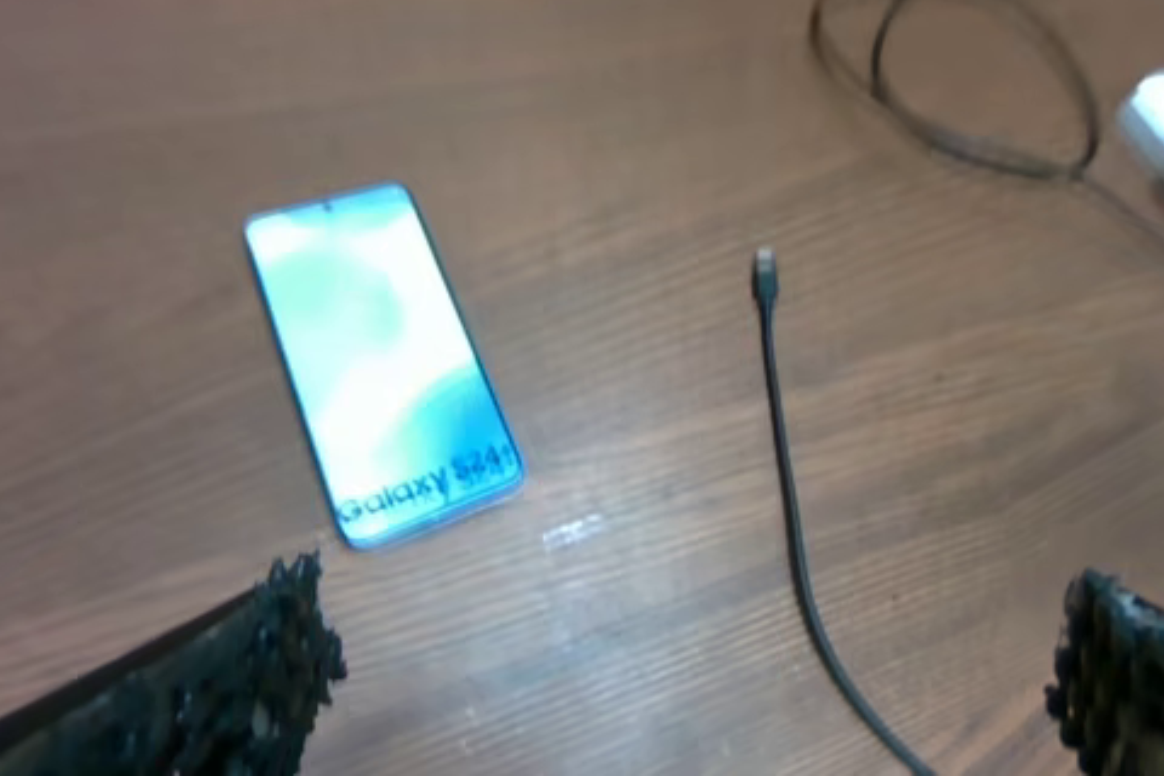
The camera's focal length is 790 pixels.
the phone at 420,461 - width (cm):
7.3
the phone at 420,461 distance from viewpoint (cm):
32.0
